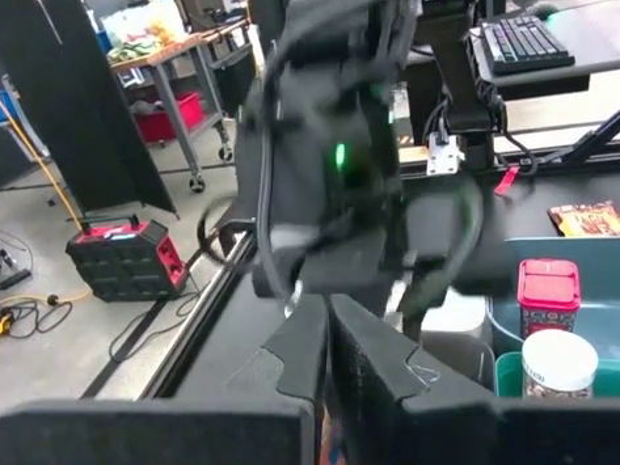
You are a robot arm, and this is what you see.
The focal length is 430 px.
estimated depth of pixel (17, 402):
1.75 meters
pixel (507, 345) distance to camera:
0.37 meters
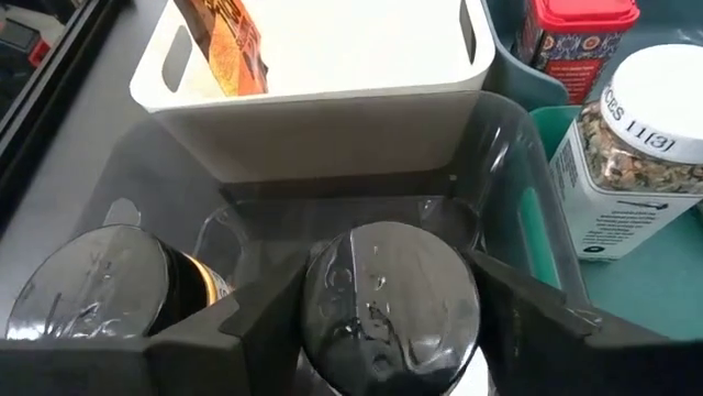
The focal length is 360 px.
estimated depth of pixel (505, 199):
0.18 meters
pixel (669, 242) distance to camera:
0.20 meters
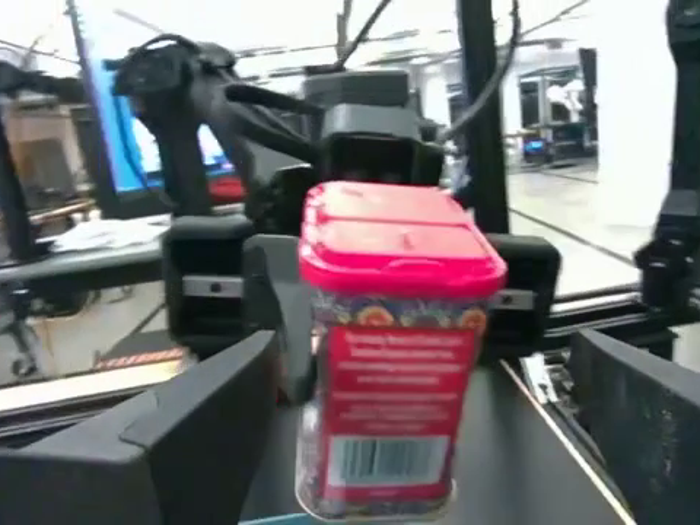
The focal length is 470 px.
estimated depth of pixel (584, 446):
0.42 meters
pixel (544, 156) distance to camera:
4.91 meters
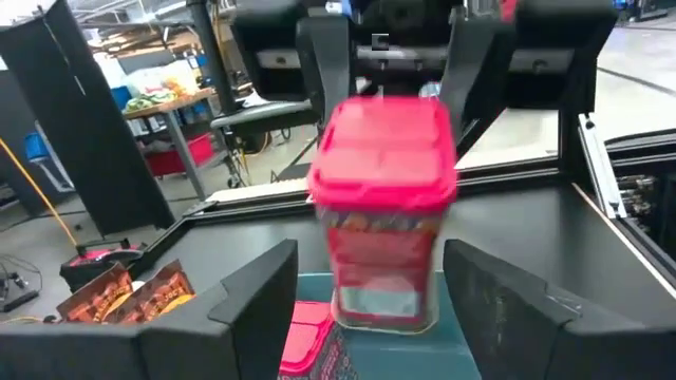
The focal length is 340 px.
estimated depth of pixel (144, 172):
2.58 meters
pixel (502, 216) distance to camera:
0.49 meters
